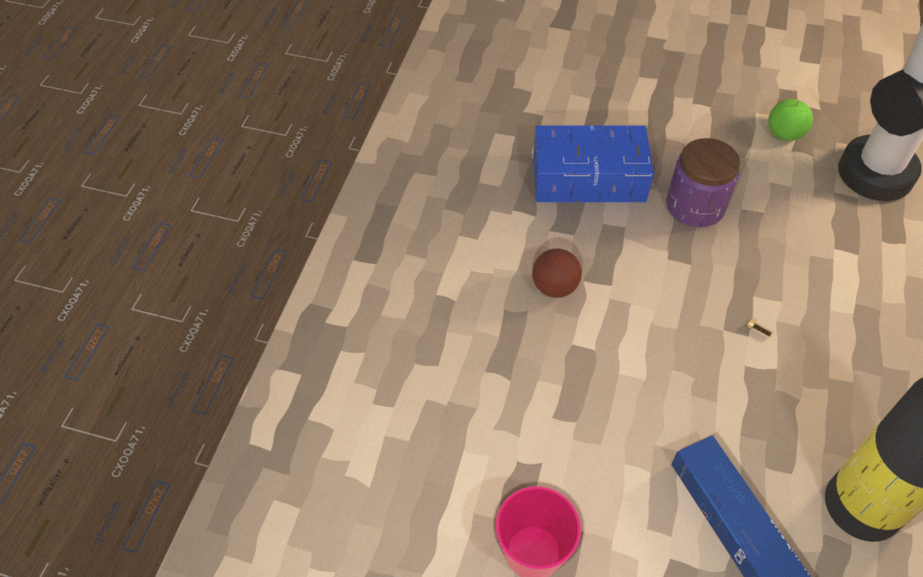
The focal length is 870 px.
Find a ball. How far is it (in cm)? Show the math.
Location: (557, 272)
Edge pixels: (539, 255), (574, 290)
Apparent size = sqrt((574 - 539)**2 + (290 - 255)**2) = 49 px
True size ~ 6.5 cm
Depth = focal length * true size / apparent size = 870 * 6.5 / 49 = 115.4 cm
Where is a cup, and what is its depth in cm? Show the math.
Location: (537, 531)
Edge pixels: (505, 500), (566, 560)
Apparent size = sqrt((566 - 505)**2 + (560 - 500)**2) = 86 px
True size ~ 9.8 cm
Depth = focal length * true size / apparent size = 870 * 9.8 / 86 = 99.1 cm
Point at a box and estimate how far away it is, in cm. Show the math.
Location: (592, 164)
Edge pixels: (533, 164), (652, 164)
Apparent size = 652 - 533 = 119 px
True size ~ 16.9 cm
Depth = focal length * true size / apparent size = 870 * 16.9 / 119 = 123.6 cm
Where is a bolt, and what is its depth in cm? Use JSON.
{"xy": [757, 327], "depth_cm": 114.5}
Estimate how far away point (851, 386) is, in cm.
110.3
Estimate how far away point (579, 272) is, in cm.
114.9
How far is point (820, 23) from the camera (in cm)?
151.5
